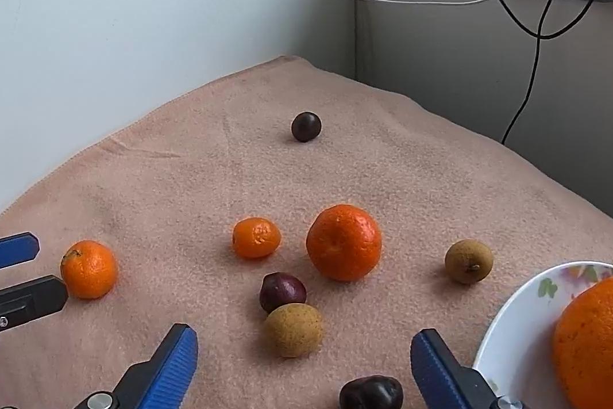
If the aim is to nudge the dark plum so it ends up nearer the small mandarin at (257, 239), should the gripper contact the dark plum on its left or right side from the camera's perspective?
right
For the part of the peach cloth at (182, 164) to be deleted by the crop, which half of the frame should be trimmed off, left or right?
left
